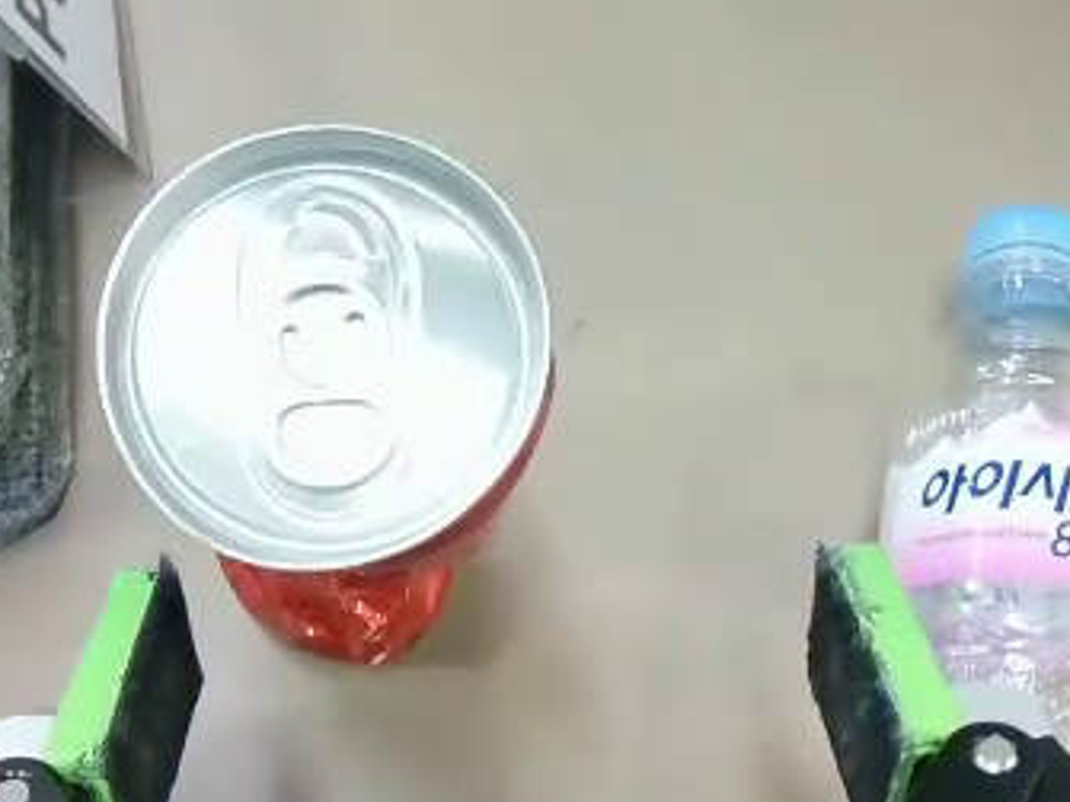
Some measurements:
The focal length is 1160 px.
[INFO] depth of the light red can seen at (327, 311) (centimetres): 12.9
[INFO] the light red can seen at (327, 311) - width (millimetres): 52
